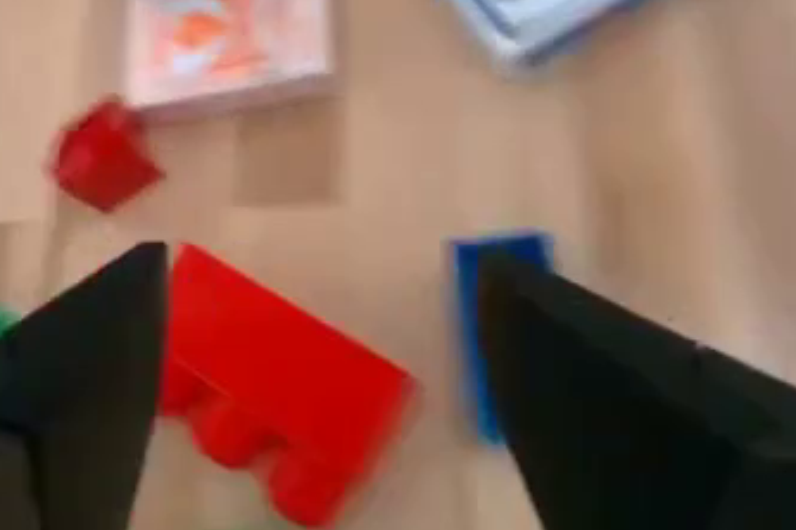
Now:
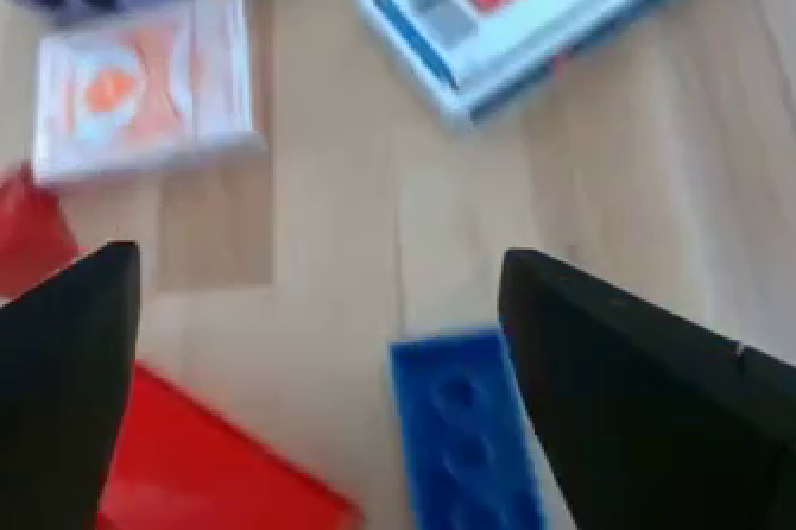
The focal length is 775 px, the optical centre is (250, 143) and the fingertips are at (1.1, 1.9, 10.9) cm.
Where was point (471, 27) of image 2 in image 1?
out of view
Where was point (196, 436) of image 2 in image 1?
[280, 315]
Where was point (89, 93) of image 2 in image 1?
[179, 34]
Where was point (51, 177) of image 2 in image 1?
[142, 105]
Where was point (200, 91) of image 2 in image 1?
[282, 35]
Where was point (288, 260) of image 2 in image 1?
[356, 182]
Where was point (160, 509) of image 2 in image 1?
[243, 376]
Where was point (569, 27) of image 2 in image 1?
out of view
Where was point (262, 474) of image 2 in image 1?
[335, 351]
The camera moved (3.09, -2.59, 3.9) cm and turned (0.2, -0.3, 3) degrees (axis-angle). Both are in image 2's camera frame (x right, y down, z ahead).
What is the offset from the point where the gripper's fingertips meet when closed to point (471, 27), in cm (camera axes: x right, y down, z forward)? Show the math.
Match in image 1: out of view, so can't triangulate
Estimated depth ≈ 25.7 cm
Right of the camera = (x − centre x) × depth / focal length = (471 − 250) × 25.7 / 775 = 7.3 cm
Down from the camera = (y − centre y) × depth / focal length = (27 − 143) × 25.7 / 775 = -3.8 cm
Offset = (right, down, depth) − fingertips = (7.3, -3.8, 25.7) − (1.1, 1.9, 10.9) = (6.2, -5.7, 14.8) cm
Between the fingers? no
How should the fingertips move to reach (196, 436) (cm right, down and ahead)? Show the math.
Match in image 1: (280, 315)
Lens distortion: small
With the camera's turn undone = (280, 315) rotated by (-0.2, 0.3, -3) degrees = (293, 316)
Parallax in y = 316 − 436 = -120 px
Pixels from centre = 316 − 143 = 173 px
Depth = (focal length × move down − pixels from centre × move ahead) / parallax = (775 × (-2.59) − 173 × 3.9) / (-120) = (-2007.25 − 674.7) / (-120) = -2681.95 / (-120) = 22.3 cm
Right of the camera = (x − centre x) × depth / focal length = (196 − 250) × 22.3 / 775 = -1.6 cm
Down from the camera = (y − centre y) × depth / focal length = (436 − 143) × 22.3 / 775 = 8.4 cm
Offset = (right, down, depth) − fingertips = (-1.6, 8.4, 22.3) − (1.1, 1.9, 10.9) = (-2.7, 6.5, 11.4) cm
Between the fingers? no
